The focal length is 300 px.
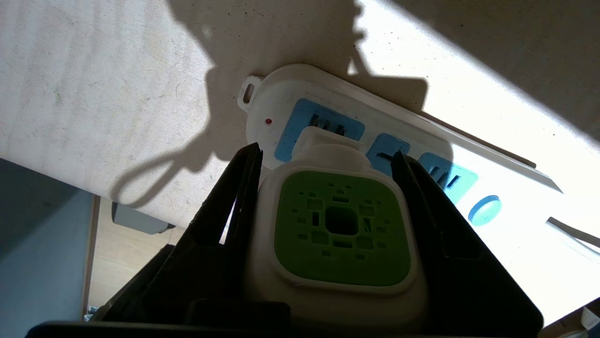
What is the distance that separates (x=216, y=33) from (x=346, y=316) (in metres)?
0.144

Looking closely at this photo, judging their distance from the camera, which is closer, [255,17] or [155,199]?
[255,17]

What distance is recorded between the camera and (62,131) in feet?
0.615

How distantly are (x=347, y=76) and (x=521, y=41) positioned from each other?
0.089 metres

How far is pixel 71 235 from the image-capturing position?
111.9cm

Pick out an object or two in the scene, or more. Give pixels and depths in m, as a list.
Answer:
- white power strip (263,101): 0.151 m

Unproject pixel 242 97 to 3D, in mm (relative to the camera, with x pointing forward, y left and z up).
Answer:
(170, 32, 39)

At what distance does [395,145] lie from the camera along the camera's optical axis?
0.519 ft

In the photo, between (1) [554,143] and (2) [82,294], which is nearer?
(1) [554,143]

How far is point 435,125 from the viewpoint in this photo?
0.172 m

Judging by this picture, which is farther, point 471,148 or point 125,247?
point 125,247

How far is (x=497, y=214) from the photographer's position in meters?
0.176

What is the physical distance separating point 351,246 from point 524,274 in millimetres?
242

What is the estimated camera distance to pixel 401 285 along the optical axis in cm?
7.4

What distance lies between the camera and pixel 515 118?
0.174 meters

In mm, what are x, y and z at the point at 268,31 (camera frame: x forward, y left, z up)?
(154, 16, 69)

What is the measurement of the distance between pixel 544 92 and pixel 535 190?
54 mm

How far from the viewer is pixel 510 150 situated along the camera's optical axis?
0.604 feet
